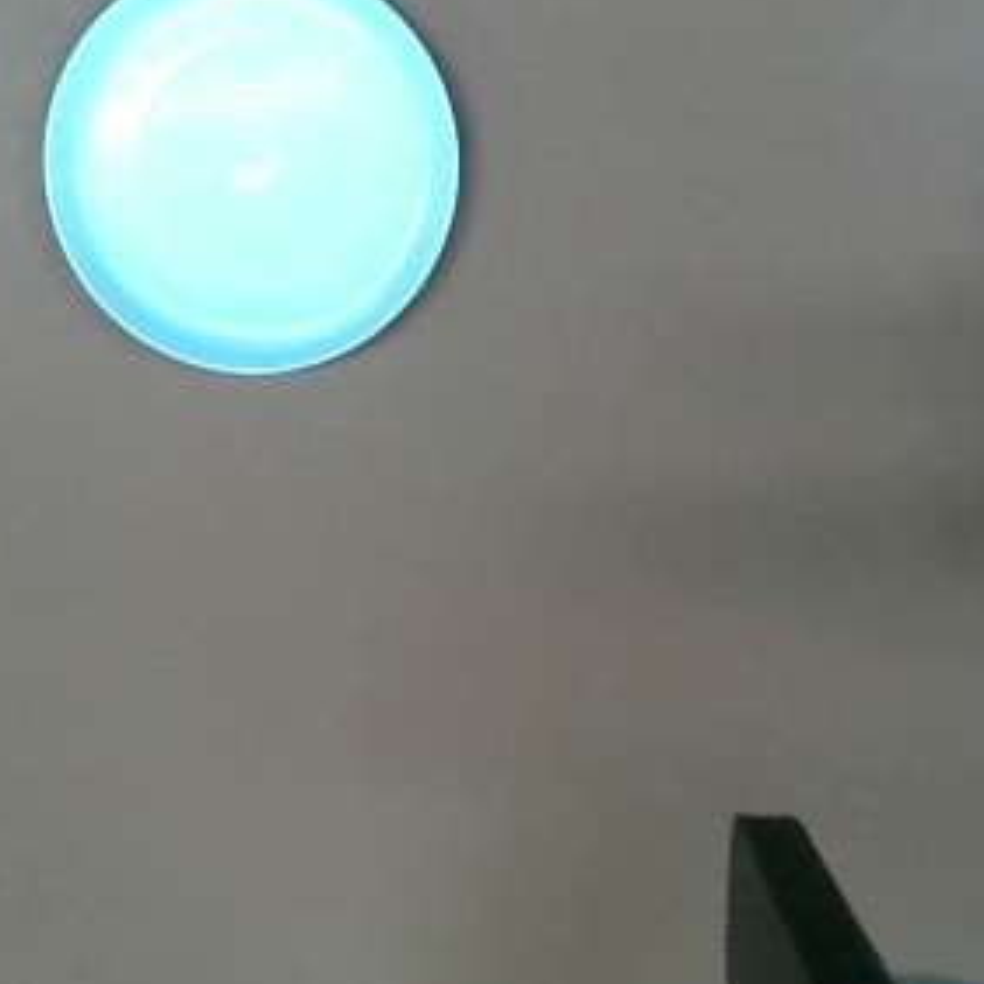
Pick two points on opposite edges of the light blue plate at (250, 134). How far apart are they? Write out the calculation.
Physical size ≈ 18.4 cm
Edges: (47, 162), (456, 162)
Size in pixels = 456 - 47 = 409 px
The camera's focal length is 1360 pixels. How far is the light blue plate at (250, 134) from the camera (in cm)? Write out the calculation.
Depth = focal length * physical size / size in pixels = 1360 * 18.4 / 409 = 61.2 cm
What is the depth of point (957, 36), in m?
0.59
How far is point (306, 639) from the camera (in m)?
0.65
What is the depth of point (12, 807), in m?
0.67
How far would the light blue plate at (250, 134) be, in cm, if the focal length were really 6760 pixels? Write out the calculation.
Depth = focal length * physical size / size in pixels = 6760 * 18.4 / 409 = 304.1 cm
